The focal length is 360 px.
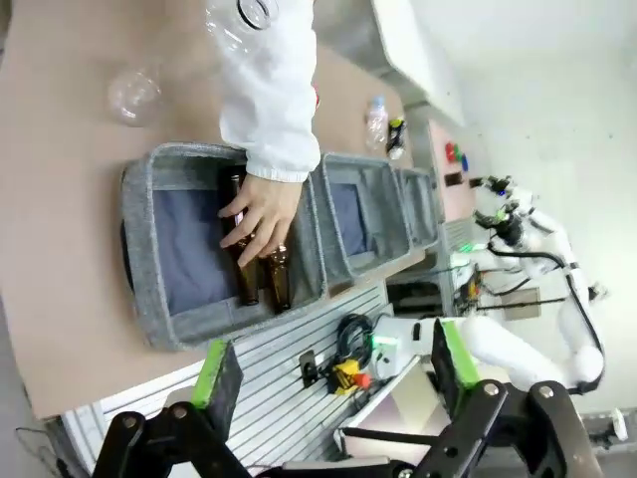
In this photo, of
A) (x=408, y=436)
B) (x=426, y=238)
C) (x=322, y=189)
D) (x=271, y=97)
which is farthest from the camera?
(x=426, y=238)

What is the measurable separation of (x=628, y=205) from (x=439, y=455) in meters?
3.685

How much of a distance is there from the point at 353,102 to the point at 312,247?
0.516m

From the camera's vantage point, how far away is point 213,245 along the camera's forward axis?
484 mm

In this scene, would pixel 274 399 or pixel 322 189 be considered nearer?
pixel 322 189

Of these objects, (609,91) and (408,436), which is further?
(609,91)

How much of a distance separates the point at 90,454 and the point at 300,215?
0.508 metres

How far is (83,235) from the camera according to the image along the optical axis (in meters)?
0.336

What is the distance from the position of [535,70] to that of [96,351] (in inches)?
147.90

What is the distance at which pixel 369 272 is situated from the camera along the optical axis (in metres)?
0.644

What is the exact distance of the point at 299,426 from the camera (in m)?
0.792

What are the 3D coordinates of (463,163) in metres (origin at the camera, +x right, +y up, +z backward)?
(1.134, 0.631, -2.635)

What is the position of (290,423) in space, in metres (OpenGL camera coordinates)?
(-0.066, -0.416, -0.767)

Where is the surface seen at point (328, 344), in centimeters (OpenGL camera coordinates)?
(2.7, -26.4, -93.4)

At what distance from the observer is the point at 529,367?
0.844m

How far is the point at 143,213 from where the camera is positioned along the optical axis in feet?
1.100

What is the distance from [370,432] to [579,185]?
316.1 cm

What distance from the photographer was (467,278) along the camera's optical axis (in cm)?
212.9

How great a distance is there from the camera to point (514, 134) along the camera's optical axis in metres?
2.979

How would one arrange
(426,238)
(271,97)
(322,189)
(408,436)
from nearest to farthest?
(271,97)
(322,189)
(408,436)
(426,238)

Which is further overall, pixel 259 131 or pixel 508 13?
pixel 508 13

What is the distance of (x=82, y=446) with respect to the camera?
391mm

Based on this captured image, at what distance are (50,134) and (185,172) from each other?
0.186 m
